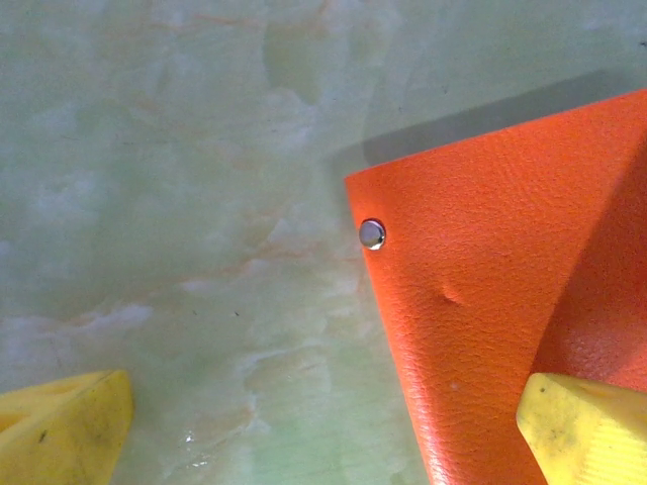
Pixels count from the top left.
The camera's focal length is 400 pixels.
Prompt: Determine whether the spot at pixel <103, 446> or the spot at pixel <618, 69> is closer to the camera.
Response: the spot at pixel <103, 446>

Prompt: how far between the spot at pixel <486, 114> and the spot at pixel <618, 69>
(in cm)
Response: 3.6 centimetres

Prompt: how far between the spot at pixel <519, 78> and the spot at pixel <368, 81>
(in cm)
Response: 3.8 centimetres

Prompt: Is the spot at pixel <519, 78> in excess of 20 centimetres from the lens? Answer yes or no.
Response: no

